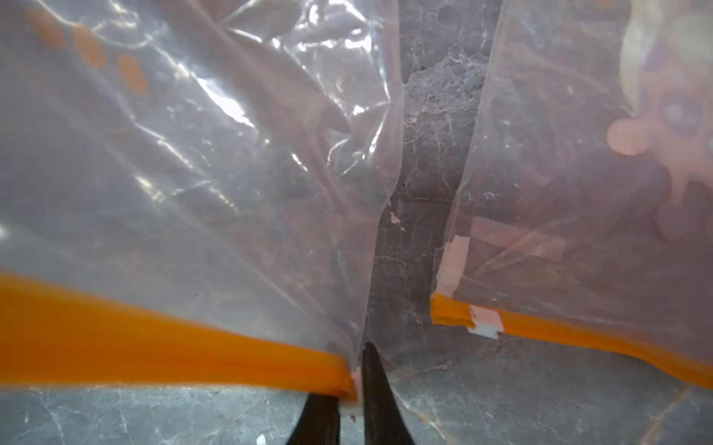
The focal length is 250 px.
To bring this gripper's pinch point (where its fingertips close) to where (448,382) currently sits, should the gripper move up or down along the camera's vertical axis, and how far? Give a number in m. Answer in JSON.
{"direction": "down", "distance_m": 0.033}

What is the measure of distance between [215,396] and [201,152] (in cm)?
11.6

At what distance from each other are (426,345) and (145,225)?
0.158 m

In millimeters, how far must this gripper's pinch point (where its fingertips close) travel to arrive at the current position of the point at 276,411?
64

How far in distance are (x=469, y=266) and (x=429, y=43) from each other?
0.414 ft

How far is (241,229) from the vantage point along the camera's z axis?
0.131m

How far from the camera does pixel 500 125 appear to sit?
0.152 meters

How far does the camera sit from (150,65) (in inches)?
5.18

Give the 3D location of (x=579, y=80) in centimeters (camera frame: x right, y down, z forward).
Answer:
(14.5, -8.3, 16.0)

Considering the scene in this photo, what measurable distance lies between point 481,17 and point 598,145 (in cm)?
10.5

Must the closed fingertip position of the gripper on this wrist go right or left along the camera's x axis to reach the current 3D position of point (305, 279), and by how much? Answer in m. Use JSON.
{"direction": "left", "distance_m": 0.026}

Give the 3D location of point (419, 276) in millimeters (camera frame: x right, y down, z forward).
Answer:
(38, 30, 140)

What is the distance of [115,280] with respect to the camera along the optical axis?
122mm

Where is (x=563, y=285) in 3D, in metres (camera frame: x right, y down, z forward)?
(0.125, 0.037, 0.148)

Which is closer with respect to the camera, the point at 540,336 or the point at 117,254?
the point at 117,254

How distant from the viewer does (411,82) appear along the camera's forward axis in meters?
0.148

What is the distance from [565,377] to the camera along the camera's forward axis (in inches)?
5.68

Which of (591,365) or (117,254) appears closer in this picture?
(117,254)

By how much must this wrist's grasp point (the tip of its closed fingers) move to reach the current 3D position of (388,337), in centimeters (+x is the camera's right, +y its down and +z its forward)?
(1.9, 0.9, 4.0)

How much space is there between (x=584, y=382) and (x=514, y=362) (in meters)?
0.045

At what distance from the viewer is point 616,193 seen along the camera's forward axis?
0.156m

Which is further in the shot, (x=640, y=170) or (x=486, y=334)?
(x=640, y=170)

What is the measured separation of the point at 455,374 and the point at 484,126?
0.443 ft

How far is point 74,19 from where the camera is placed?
0.424 feet

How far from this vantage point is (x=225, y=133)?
0.133 meters
